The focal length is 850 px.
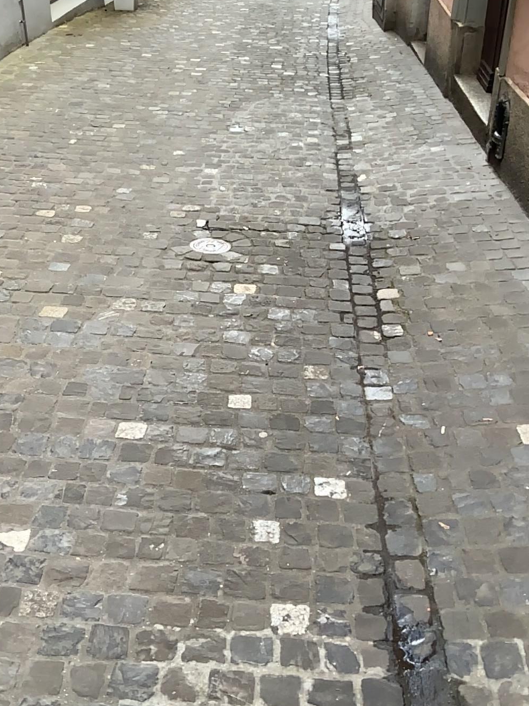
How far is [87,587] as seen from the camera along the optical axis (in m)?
2.06

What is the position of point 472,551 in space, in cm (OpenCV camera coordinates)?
(53, 51, 220)

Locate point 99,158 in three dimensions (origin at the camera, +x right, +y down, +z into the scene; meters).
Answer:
(-0.95, -1.11, 4.84)

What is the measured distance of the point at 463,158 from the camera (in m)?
4.93

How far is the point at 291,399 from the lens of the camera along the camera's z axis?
9.22 feet

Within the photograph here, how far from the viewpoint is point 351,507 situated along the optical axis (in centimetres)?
236

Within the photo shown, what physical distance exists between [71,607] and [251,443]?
79 centimetres

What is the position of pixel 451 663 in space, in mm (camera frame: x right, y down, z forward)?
(417, 690, 1909)

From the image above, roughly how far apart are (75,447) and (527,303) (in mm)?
1852

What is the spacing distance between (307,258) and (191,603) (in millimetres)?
2055

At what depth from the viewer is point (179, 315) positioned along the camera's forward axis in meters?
3.27

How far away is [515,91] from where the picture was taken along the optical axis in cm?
430

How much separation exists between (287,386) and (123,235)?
144 centimetres

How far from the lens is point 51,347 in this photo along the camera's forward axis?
9.90ft

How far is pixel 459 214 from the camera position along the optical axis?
4.20m

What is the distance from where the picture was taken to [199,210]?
423 cm

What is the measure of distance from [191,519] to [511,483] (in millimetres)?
908

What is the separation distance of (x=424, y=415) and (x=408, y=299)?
83 cm
